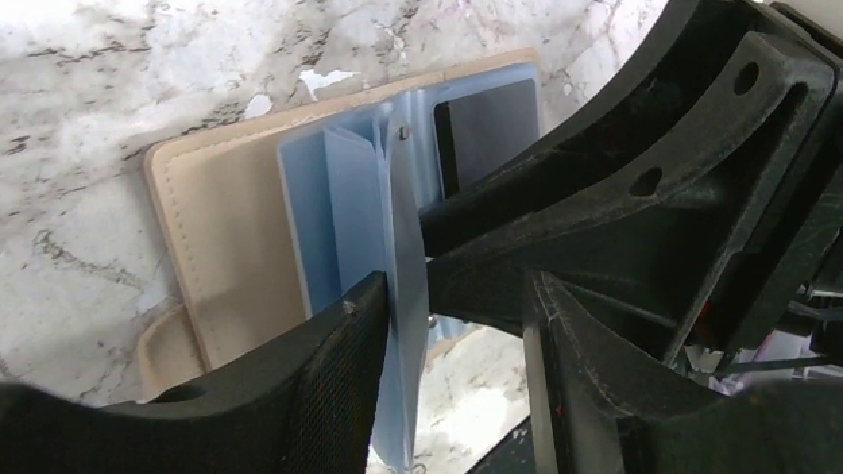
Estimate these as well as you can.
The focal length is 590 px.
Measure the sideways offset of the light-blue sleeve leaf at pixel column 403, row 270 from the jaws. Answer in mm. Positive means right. -14
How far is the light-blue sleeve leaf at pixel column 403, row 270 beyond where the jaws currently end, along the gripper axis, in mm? 8
